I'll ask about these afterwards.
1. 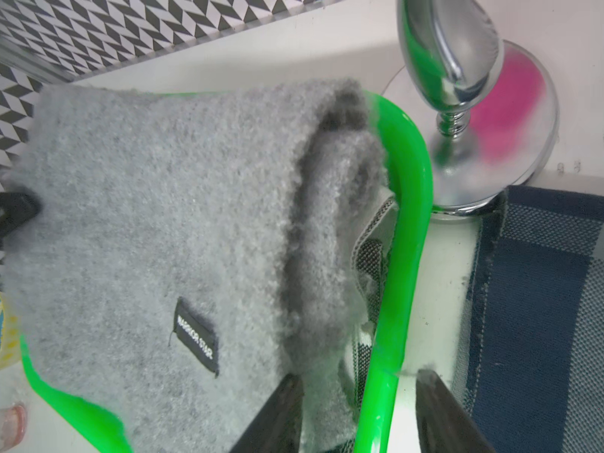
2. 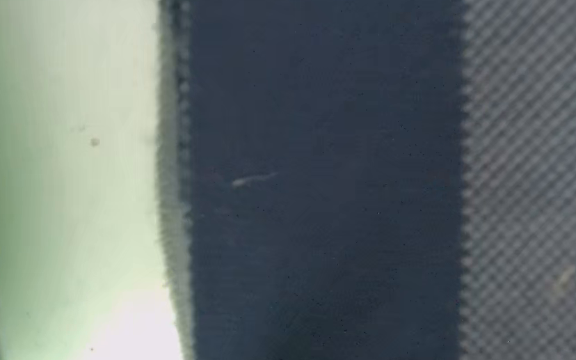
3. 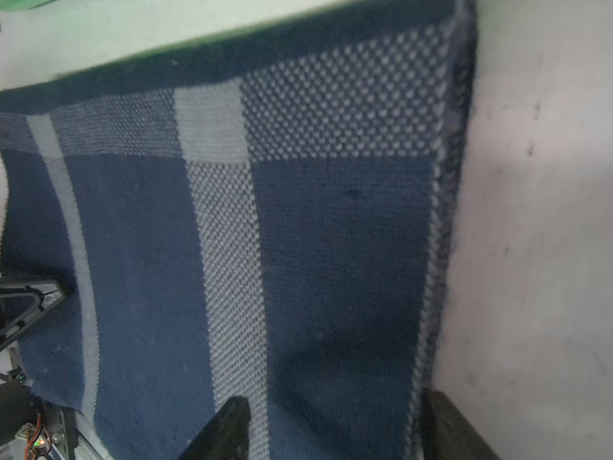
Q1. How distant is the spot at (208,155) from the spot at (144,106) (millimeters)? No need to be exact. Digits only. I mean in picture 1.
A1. 68

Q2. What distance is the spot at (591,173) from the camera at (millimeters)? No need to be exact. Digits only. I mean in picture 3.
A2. 67

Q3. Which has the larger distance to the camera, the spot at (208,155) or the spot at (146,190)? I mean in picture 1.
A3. spot at (146,190)

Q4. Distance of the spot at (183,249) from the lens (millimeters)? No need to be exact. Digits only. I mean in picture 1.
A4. 152

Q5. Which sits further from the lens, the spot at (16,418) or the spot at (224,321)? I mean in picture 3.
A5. spot at (16,418)

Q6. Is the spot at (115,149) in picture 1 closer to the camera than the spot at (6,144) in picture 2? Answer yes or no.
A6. No.

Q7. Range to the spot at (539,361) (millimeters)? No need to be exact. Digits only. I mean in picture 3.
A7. 77

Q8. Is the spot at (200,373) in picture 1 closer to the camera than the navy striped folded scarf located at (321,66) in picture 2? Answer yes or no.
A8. No.

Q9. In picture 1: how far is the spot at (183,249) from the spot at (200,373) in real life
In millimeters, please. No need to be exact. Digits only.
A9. 67

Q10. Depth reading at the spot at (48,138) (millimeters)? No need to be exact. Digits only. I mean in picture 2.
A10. 118

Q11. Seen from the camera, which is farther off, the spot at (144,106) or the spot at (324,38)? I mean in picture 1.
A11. spot at (324,38)

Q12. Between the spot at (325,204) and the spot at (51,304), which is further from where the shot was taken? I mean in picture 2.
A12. spot at (51,304)

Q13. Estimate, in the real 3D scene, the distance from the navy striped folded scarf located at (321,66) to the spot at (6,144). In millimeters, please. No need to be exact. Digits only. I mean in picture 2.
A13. 85

